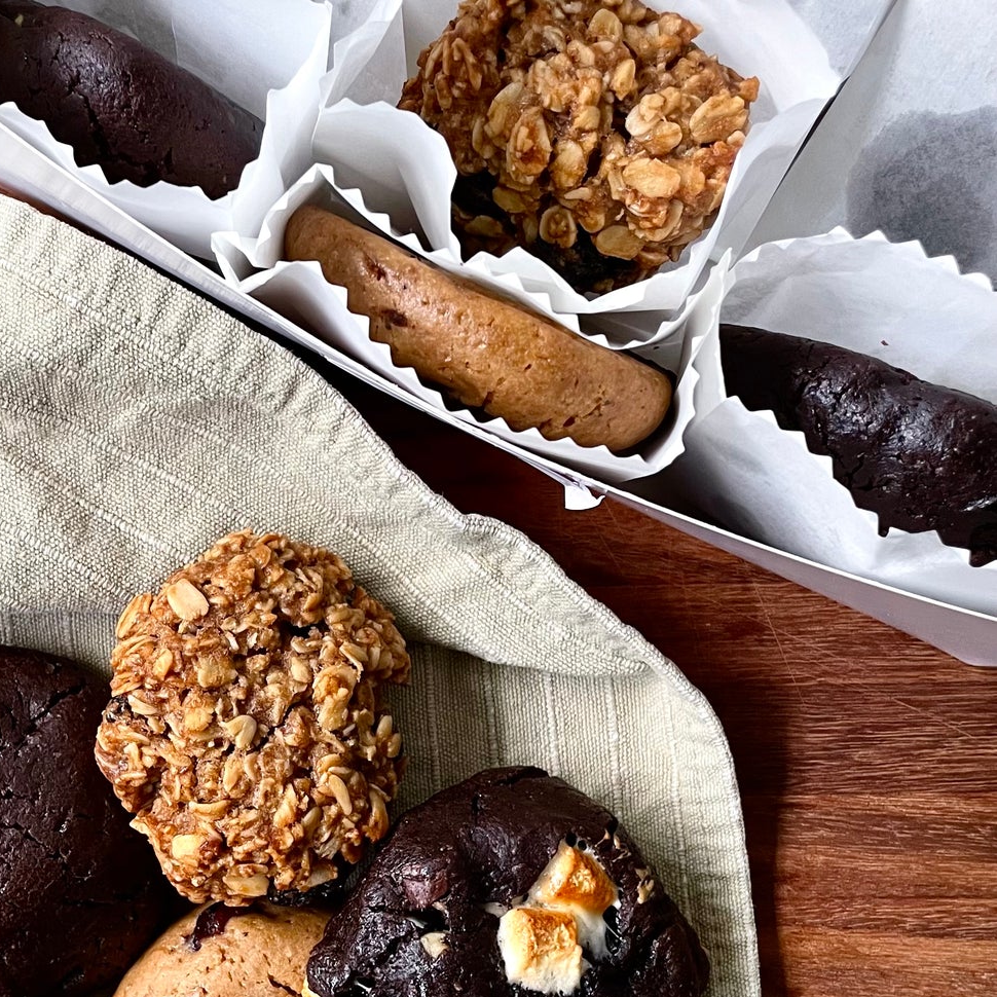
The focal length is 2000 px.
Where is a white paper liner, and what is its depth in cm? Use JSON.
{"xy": [356, 339], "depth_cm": 37.2}
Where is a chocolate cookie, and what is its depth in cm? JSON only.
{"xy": [506, 958], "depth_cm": 36.6}
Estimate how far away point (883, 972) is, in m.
0.409
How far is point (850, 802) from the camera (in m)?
0.410
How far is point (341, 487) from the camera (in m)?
0.392
